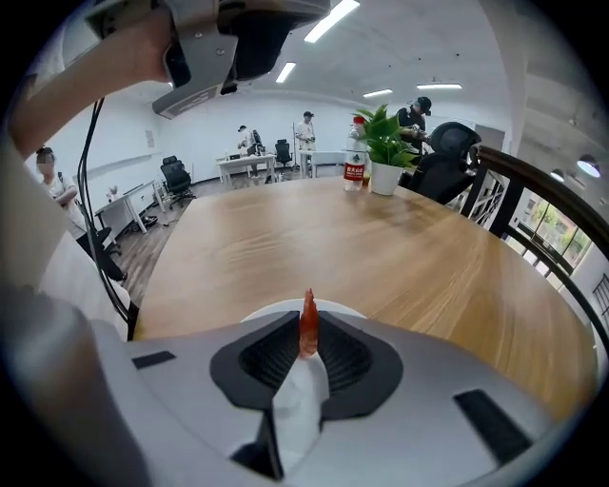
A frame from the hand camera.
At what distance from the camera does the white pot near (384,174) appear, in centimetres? Somewhere near 41.2 cm.
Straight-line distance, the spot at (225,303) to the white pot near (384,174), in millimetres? About 529 mm apart.
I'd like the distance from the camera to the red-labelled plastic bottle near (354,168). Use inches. Around 17.1 in.
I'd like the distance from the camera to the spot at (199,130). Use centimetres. Its depth is about 340.9 cm.
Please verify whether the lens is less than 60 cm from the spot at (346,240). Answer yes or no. Yes
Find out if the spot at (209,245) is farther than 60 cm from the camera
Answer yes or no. No
